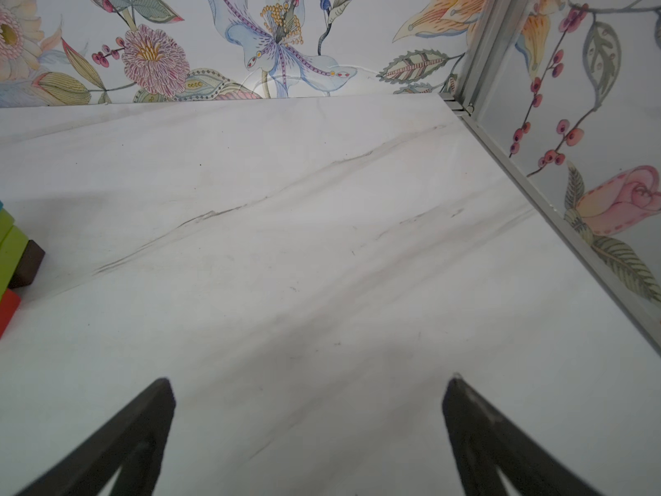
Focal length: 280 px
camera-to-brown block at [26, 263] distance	0.178 meters
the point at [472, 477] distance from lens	0.087 meters
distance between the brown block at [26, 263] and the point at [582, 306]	0.383 meters
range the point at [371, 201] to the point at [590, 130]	0.232 meters
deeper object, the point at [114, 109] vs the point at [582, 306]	the point at [114, 109]
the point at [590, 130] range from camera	0.293 meters
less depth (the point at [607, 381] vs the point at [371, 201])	the point at [607, 381]
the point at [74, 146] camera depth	0.283 meters
